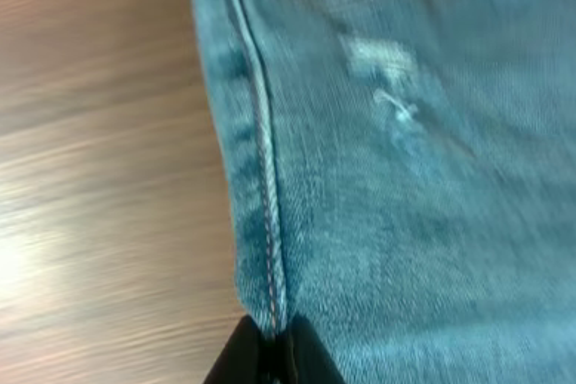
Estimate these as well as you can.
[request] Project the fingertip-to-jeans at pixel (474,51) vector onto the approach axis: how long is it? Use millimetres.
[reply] 154 millimeters
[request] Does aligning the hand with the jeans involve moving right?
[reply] yes
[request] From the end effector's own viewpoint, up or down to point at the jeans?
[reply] up
